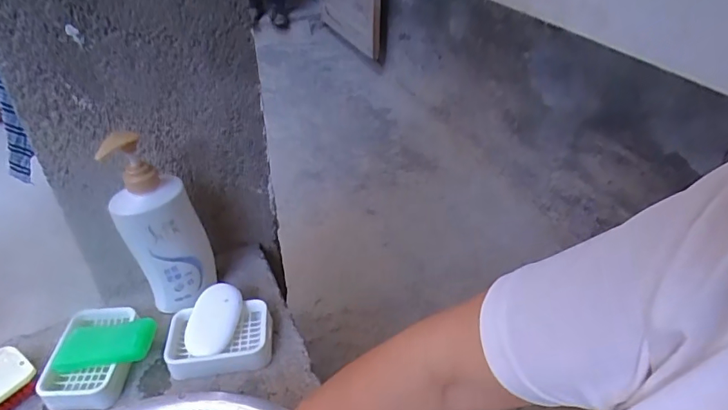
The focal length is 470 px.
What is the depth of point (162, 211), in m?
0.54
